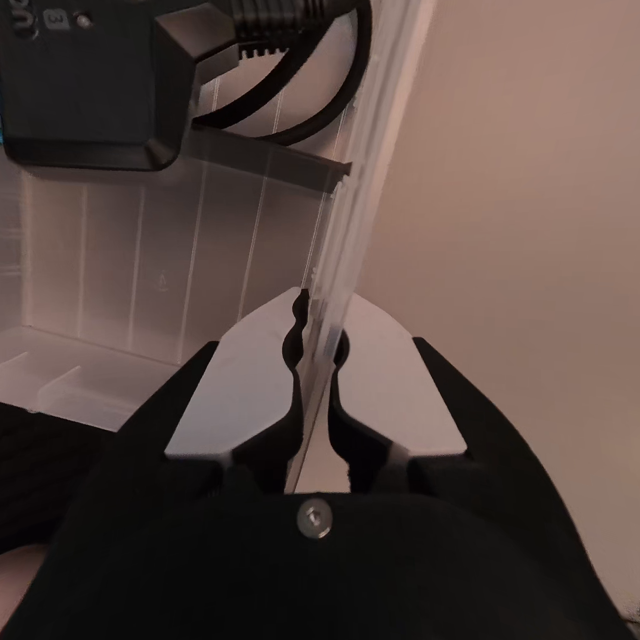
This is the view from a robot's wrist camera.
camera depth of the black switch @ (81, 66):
2.7 in
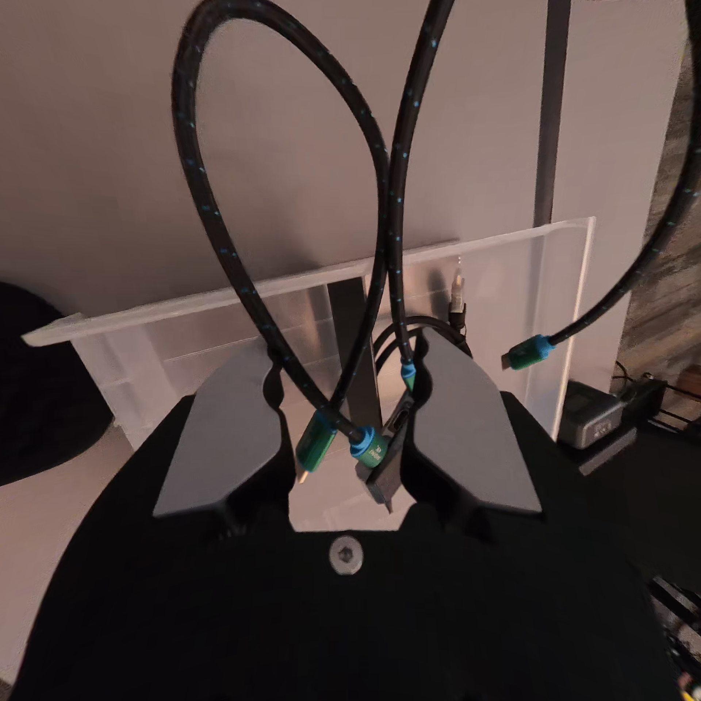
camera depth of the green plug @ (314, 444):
5.6 in
